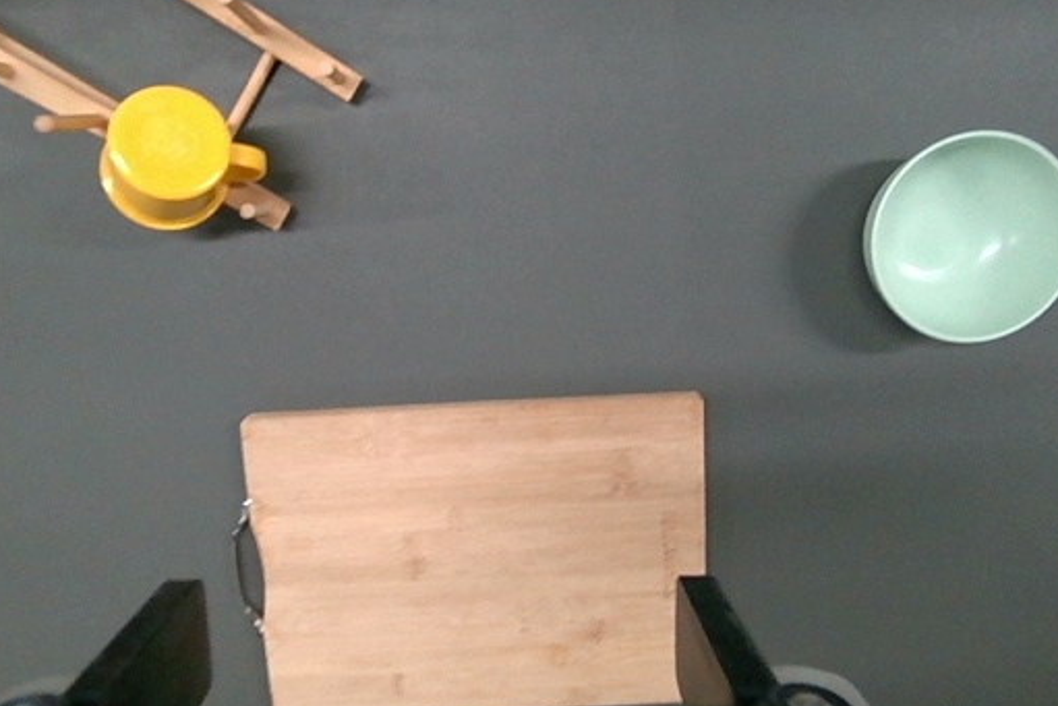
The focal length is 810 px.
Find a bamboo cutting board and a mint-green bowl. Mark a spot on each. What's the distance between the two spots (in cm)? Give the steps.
Bamboo cutting board: at (468, 555), depth ≈ 58.9 cm
Mint-green bowl: at (974, 228), depth ≈ 55.0 cm
Offset in the image plane ≈ 42.2 cm
Depth offset = 58.9 - 55.0 = 3.9 cm
Distance = √(offset in the image plane² + depth offset²) = √(42.2² + 3.9²) = 42.4 cm
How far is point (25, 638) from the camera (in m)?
0.616
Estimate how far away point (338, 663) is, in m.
0.605
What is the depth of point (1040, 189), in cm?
51.5
